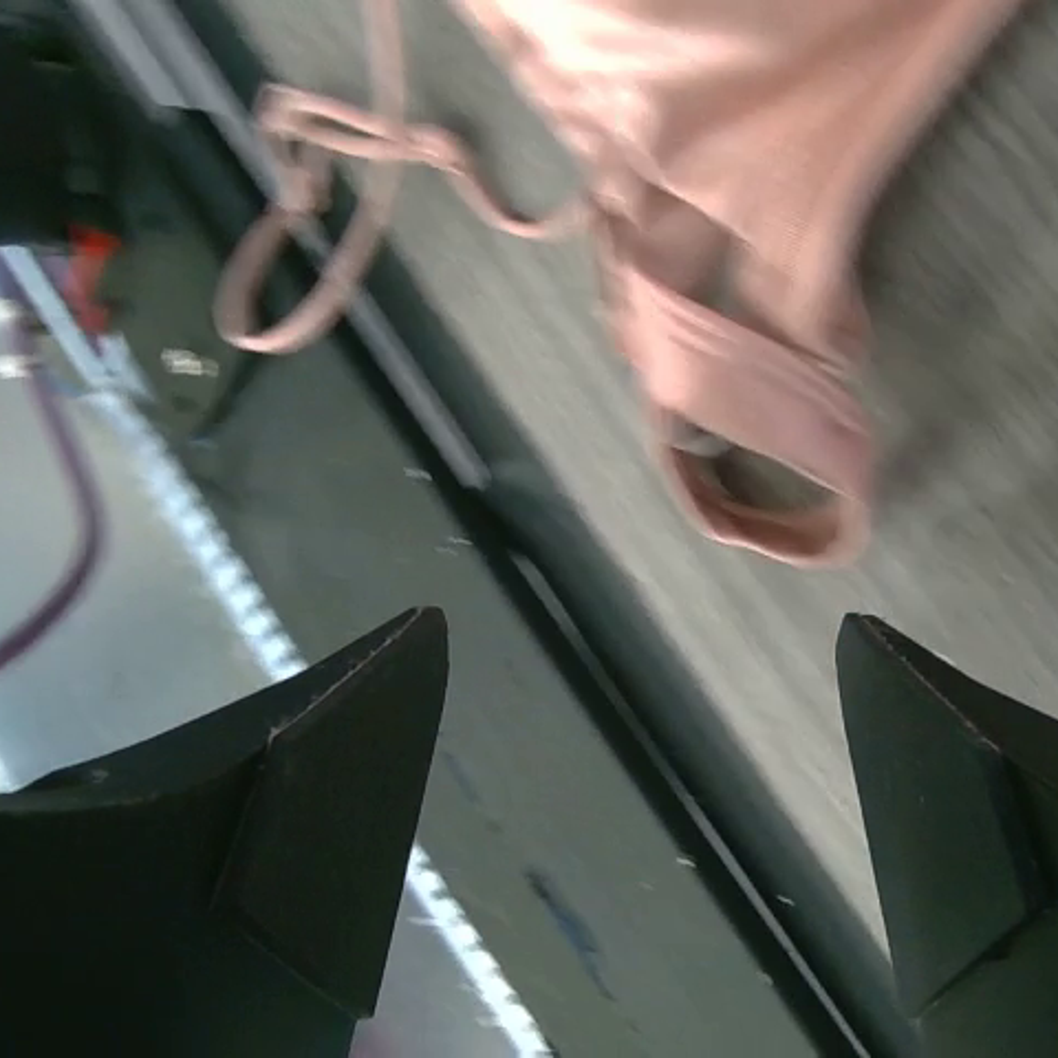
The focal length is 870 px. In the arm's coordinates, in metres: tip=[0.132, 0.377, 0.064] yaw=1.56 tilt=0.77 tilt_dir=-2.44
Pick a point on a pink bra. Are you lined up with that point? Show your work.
Pink bra: pixel (735, 131)
Where the gripper would land if lowered vertically: (764, 551)
Gap right in the picture ~ 0.010 m (measured in the arm's xy plane; from this camera angle, the point appears left of the landing spot)
Gap up in the picture ~ 0.080 m
Picture right, in the arm's axes = (cos(yaw), sin(yaw)) = (cos(1.56), sin(1.56)) = (0.011, 1.000)
Picture up, in the arm's axes = (-sin(yaw), cos(yaw)) = (-1.000, 0.011)
Move = gap right * picture right + gap up * picture up = 0.010 * (0.011, 1.000) + 0.080 * (-1.000, 0.011) = (-0.080, 0.011) m
New position = tip + move = (0.132, 0.377) + (-0.080, 0.011) = (0.052, 0.388) m
Length of the move = sqrt((-0.080)**2 + 0.011**2) = 0.081 m
Lined up (within 0.02 m)? 0.081 >= 0.02, so no
